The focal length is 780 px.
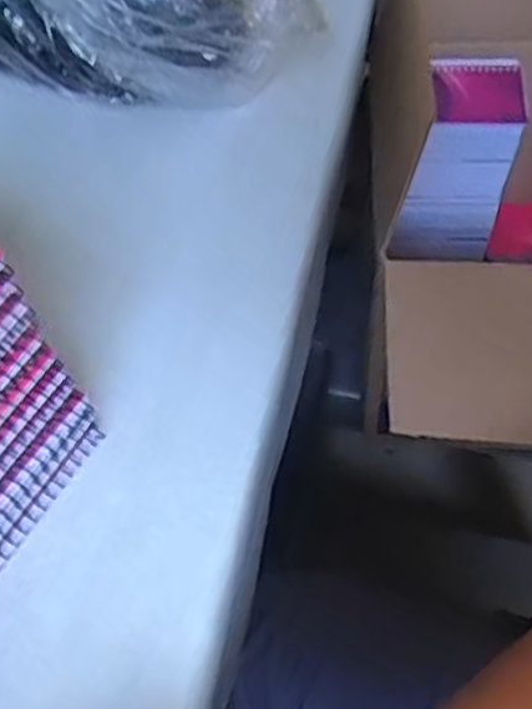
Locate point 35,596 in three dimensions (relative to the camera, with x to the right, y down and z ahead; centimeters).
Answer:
(-9.7, 10.1, 33.3)

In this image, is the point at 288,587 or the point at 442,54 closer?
the point at 288,587

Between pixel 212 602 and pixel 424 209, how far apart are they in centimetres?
55.9

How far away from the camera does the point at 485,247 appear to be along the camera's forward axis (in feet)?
2.717

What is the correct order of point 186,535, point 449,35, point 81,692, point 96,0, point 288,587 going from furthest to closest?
point 449,35, point 288,587, point 96,0, point 186,535, point 81,692

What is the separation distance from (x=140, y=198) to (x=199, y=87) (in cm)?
8.0

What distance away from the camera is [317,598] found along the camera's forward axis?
51.9 cm

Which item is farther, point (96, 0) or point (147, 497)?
point (96, 0)

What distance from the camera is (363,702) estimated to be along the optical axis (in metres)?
0.498

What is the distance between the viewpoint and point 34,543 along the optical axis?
13.56 inches

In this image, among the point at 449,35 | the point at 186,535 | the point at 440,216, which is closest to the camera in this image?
the point at 186,535

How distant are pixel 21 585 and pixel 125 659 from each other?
55mm

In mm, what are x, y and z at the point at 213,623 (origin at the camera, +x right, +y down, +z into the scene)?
(-22, 110, 330)

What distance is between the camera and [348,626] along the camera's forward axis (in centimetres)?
51.1

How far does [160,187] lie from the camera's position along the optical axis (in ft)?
1.620

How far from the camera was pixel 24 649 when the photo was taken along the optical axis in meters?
0.323

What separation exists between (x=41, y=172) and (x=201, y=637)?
30.0cm

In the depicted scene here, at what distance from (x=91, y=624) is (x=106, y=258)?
0.791ft

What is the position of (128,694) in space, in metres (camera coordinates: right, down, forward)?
(-0.054, 0.132, 0.313)

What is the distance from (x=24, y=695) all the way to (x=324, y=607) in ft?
0.800

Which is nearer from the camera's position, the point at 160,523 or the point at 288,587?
the point at 160,523

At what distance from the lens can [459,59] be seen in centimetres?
71.5

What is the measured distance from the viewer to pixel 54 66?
0.485m
